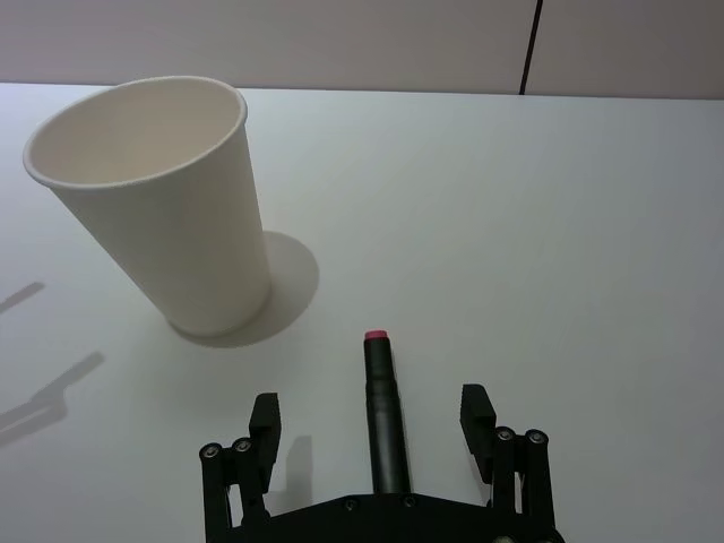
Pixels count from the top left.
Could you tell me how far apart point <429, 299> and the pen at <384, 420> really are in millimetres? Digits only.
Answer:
84
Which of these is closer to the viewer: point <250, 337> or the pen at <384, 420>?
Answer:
pen at <384, 420>
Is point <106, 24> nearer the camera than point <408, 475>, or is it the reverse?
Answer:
point <408, 475>
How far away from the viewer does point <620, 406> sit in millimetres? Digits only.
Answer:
207
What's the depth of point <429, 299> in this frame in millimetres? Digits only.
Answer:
256
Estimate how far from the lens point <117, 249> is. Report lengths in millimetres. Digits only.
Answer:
186
